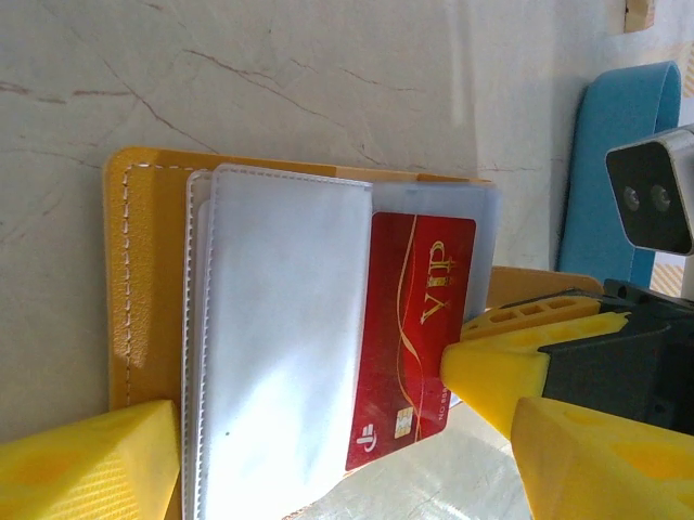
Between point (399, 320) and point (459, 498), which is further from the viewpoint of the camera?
point (459, 498)

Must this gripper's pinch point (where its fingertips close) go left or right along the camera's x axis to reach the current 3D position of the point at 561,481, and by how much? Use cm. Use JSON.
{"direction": "right", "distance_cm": 3.8}

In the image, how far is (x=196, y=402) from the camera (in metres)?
0.091

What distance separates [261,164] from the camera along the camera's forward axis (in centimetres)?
10.0

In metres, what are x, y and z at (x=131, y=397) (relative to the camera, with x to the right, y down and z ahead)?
(-0.042, 0.027, 0.085)

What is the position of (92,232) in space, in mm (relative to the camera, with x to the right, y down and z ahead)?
(-47, -5, 80)

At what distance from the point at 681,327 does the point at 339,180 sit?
11.5cm

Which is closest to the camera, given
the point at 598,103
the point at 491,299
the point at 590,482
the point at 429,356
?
the point at 590,482

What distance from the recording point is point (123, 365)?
8.3 centimetres

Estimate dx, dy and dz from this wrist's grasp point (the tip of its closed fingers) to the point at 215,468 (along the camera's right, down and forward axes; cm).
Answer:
(-2.9, 1.2, 0.4)

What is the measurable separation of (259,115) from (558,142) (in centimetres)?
22.2

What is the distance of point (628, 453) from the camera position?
69 millimetres

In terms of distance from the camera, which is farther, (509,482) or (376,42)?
(509,482)

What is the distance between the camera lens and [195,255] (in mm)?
85

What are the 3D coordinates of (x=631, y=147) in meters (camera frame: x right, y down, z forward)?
(0.111, -0.043, 0.161)

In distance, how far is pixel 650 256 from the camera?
12.90 inches

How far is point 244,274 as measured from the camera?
0.301 ft

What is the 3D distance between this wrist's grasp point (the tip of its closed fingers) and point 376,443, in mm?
61

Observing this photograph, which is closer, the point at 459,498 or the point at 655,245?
the point at 655,245

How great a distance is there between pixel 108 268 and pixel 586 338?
0.446 ft

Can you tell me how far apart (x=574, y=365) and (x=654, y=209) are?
75 mm

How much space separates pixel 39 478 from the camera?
2.49 inches

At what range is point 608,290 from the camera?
7.44 inches

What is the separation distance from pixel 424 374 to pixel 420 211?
0.060m

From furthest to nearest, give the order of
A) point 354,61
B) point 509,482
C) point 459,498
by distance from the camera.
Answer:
point 509,482 → point 459,498 → point 354,61

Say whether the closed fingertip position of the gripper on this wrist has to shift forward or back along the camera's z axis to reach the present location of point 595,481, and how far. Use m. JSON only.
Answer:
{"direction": "back", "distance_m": 0.028}

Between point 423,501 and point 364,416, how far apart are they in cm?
9.4
